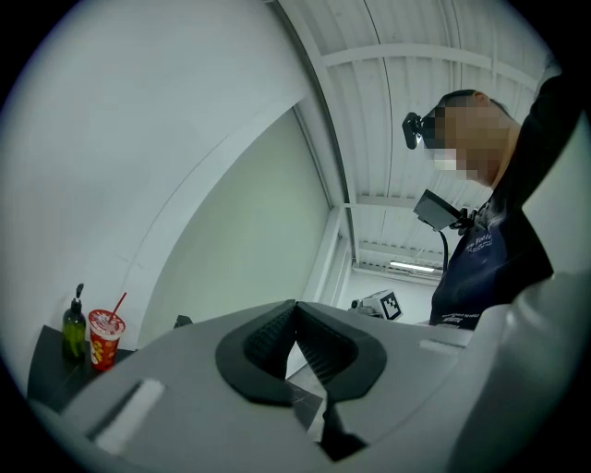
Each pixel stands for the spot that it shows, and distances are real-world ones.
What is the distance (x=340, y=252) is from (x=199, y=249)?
2640 millimetres

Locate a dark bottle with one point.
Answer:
(75, 324)

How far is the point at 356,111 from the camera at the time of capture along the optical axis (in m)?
1.058

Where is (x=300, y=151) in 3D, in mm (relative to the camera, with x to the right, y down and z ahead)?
(66, -786, 1200)

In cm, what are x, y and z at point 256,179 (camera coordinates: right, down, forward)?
(-22.7, -33.7, 80.8)

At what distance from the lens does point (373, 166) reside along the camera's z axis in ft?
5.104

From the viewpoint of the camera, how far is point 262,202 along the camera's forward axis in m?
0.884

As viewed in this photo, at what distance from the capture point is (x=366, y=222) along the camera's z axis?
8.572ft

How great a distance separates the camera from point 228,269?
2.353 feet

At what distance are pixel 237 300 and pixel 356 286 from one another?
4296 millimetres

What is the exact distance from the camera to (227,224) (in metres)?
0.685

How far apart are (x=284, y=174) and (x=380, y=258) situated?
379.1 cm

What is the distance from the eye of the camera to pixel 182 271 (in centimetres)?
50.0

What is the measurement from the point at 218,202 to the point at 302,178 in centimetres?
89.3

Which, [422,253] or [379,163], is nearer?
[379,163]

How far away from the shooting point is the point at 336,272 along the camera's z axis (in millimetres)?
2605

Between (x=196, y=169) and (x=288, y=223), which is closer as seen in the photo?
(x=196, y=169)

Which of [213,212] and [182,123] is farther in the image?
[213,212]
